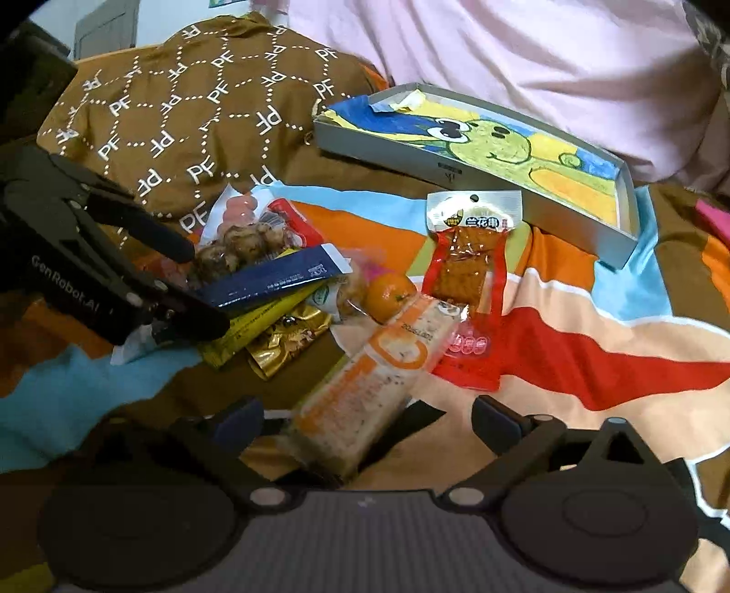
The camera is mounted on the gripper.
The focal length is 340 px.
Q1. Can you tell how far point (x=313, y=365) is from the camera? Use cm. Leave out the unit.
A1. 20.9

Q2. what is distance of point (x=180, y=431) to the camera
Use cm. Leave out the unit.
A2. 7.6

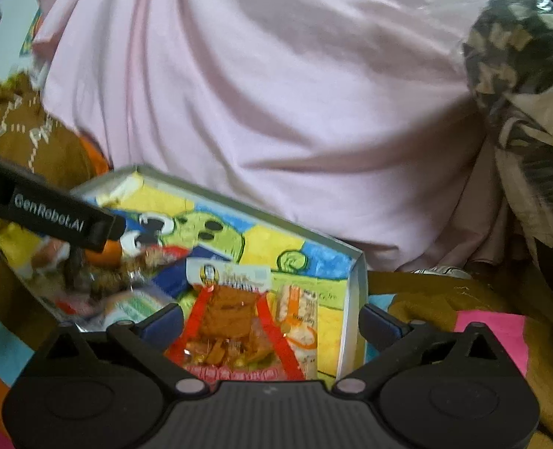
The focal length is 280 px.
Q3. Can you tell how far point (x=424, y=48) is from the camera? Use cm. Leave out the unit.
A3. 30.8

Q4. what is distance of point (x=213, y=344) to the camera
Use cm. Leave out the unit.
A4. 16.1

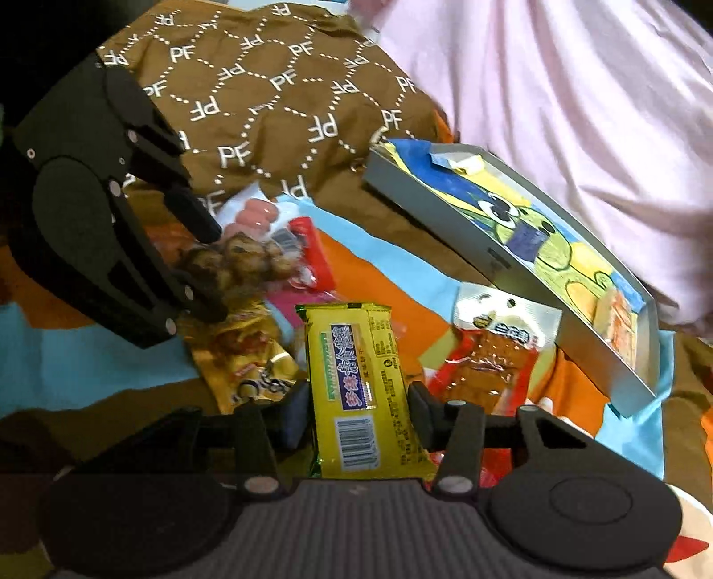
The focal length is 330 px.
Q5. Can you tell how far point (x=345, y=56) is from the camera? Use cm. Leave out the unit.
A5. 34.3

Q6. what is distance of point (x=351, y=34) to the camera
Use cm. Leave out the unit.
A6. 35.8

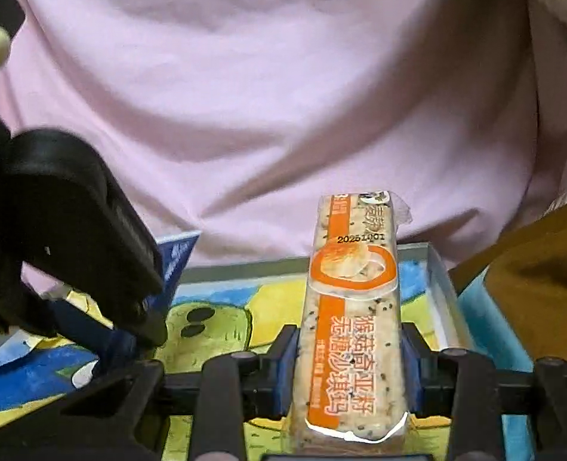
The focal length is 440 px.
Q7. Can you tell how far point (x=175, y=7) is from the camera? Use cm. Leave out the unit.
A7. 40.8

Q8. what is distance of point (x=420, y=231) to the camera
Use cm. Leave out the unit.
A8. 33.5

